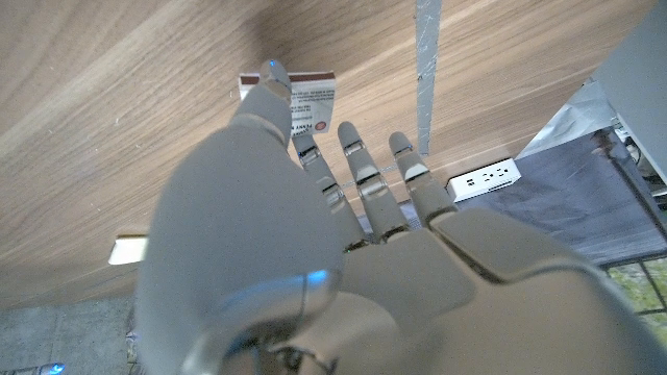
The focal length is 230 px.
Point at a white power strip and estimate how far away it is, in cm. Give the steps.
Location: (498, 175)
Opposite edges: (479, 168), (487, 192)
Span in the image = sqrt((487 - 479)**2 + (192 - 168)**2) = 25 px
Physical span ~ 5.7 cm
Depth = focal length * physical span / span in the image = 230 * 5.7 / 25 = 52.4 cm
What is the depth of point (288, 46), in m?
0.172
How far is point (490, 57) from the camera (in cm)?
23.5
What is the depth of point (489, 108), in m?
0.324
